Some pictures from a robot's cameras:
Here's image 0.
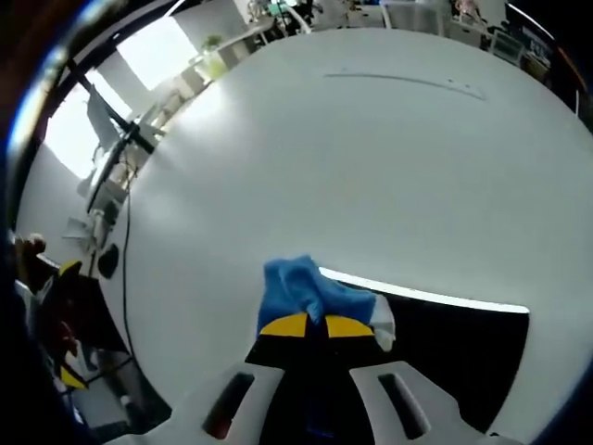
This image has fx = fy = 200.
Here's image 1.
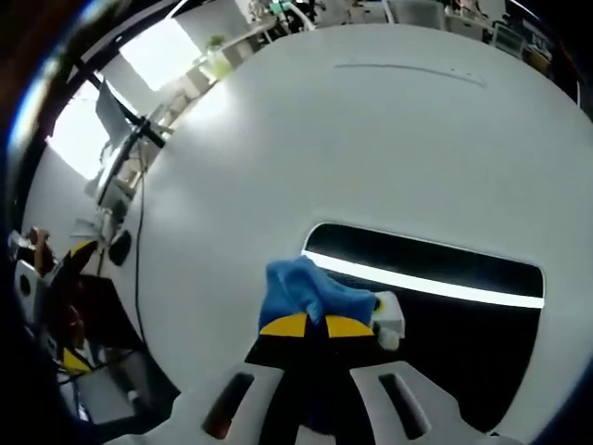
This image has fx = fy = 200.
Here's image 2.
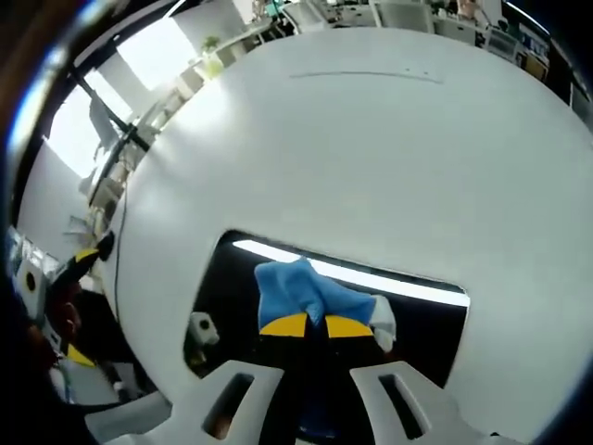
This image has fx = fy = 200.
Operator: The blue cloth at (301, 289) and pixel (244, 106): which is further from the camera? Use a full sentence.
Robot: Of the blue cloth at (301, 289) and pixel (244, 106), the more distant from the viewpoint is pixel (244, 106).
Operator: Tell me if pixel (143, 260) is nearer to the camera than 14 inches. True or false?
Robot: true
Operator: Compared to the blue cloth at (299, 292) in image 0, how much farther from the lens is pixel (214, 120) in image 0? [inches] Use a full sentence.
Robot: The depth of pixel (214, 120) in image 0 exceeds that of the blue cloth at (299, 292) in image 0 by 8.4 inches.
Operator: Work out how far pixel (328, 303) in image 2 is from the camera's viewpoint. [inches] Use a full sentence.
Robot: The depth of pixel (328, 303) in image 2 is 4.2 inches.
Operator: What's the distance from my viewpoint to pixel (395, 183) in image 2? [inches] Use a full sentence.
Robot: The camera sees pixel (395, 183) in image 2 at a depth of 6.3 inches.
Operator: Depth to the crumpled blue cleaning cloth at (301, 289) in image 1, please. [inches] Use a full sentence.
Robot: The camera depth at the crumpled blue cleaning cloth at (301, 289) in image 1 is 4.5 inches.
